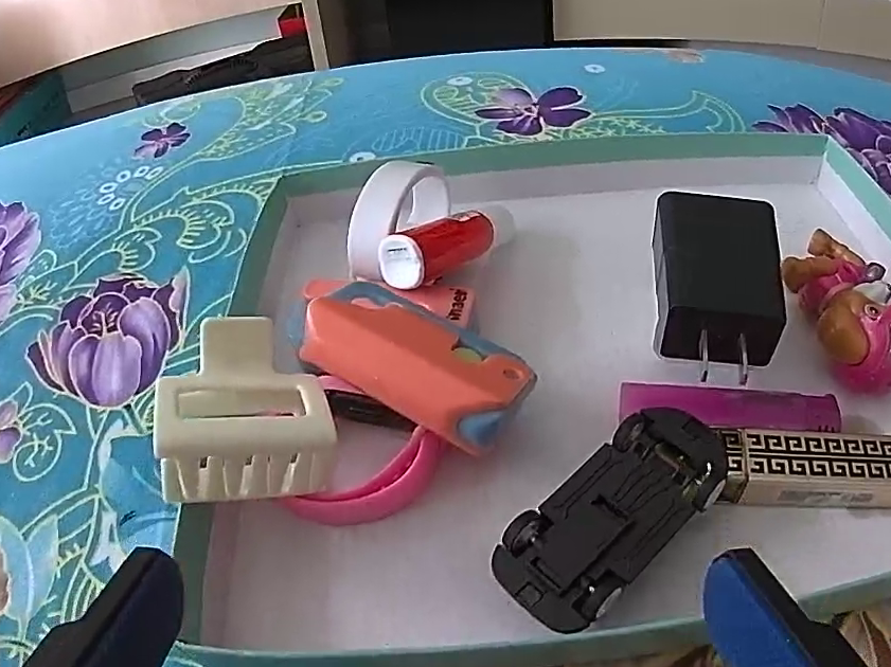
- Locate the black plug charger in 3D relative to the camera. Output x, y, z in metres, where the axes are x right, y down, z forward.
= (0.085, -0.028, 0.183)
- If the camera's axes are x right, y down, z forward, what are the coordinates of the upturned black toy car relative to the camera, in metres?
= (0.043, 0.040, 0.164)
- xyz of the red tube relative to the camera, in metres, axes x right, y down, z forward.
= (0.002, -0.046, 0.238)
